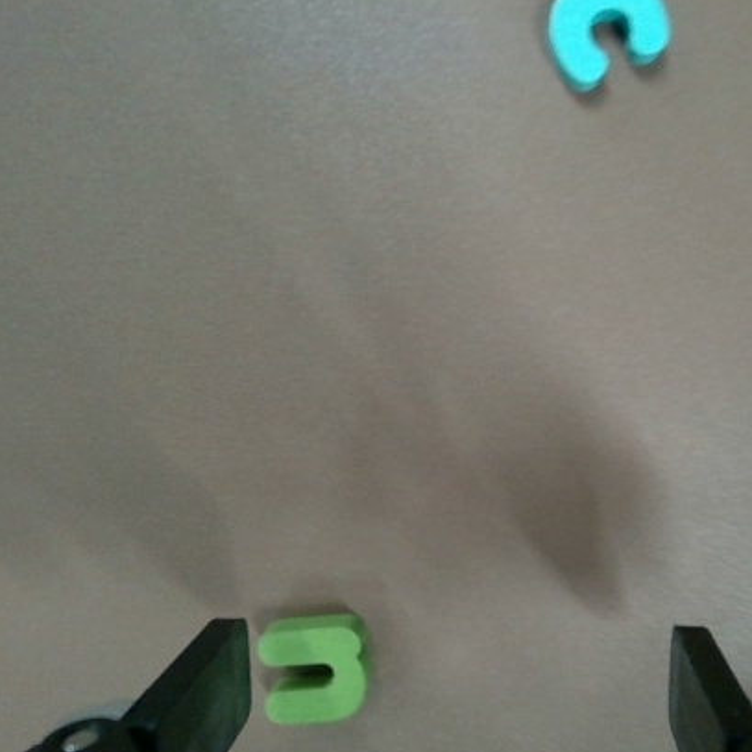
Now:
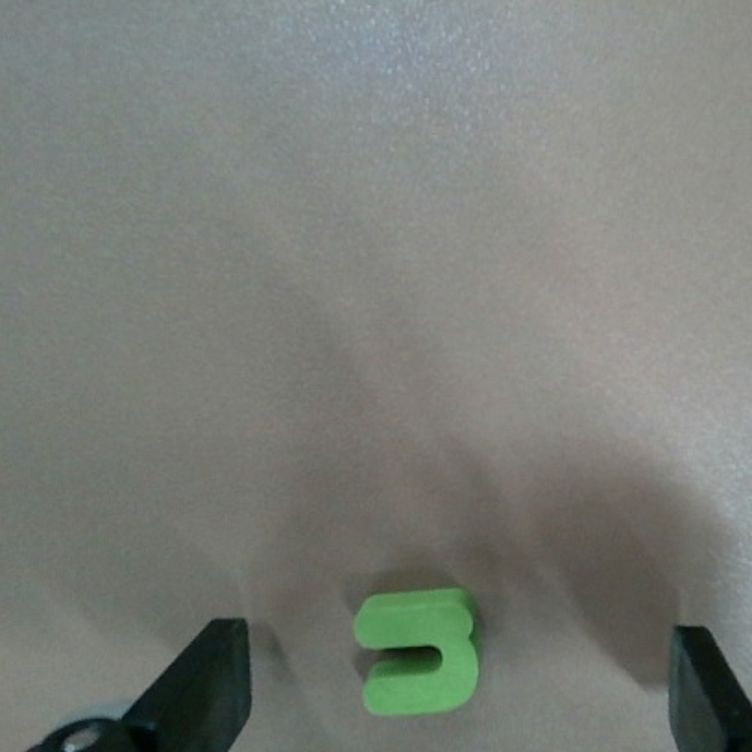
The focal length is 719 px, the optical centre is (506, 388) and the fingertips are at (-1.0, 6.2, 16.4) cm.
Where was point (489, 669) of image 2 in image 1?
[378, 682]
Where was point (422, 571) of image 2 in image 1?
[321, 597]
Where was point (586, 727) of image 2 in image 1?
[463, 733]
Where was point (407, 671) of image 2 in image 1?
[304, 686]
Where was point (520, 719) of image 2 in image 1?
[404, 726]
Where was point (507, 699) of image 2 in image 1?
[393, 708]
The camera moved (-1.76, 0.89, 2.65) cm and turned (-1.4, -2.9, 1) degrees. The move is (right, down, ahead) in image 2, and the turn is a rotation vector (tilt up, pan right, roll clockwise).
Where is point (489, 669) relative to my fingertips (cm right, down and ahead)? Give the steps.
Same point in image 1: (378, 682)
Lens distortion: small
With the camera's turn undone = (378, 682) rotated by (1.4, 2.9, -1) degrees = (421, 661)
Parallax in x = 421 - 489 = -68 px
Pixels from centre = 421 - 506 = -85 px
Depth = (focal length * move right - pixels from centre * move ahead) / parallax = (719 * (-1.76) - (-85) * 2.65) / (-68) = (-1265.44 - (-225.25)) / (-68) = -1040.19 / (-68) = 15.3 cm
Right of the camera = (x - centre x) * depth / focal length = (489 - 506) * 15.3 / 719 = -0.4 cm
Down from the camera = (y - centre y) * depth / focal length = (669 - 388) * 15.3 / 719 = 6.0 cm
From the fingertips = (right, down, depth) - fingertips = (-0.4, 6.0, 15.3) - (-1.0, 6.2, 16.4) = (0.6, -0.2, -1.1) cm
Would closing now pinch that exact spot? yes
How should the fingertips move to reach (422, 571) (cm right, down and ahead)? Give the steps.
Same point in image 1: (321, 597)
Lens distortion: small
With the camera's turn undone = (321, 597) rotated by (1.4, 2.9, -1) degrees = (364, 579)
Parallax in x = 364 - 422 = -58 px
Pixels from centre = 364 - 506 = -142 px
Depth = (focal length * move right - pixels from centre * move ahead) / parallax = (719 * (-1.76) - (-142) * 2.65) / (-58) = (-1265.44 - (-376.3)) / (-58) = -889.14 / (-58) = 15.3 cm
Right of the camera = (x - centre x) * depth / focal length = (422 - 506) * 15.3 / 719 = -1.8 cm
Down from the camera = (y - centre y) * depth / focal length = (571 - 388) * 15.3 / 719 = 3.9 cm
From the fingertips = (right, down, depth) - fingertips = (-1.8, 3.9, 15.3) - (-1.0, 6.2, 16.4) = (-0.8, -2.3, -1.1) cm
Would closing now pinch that exact spot? no
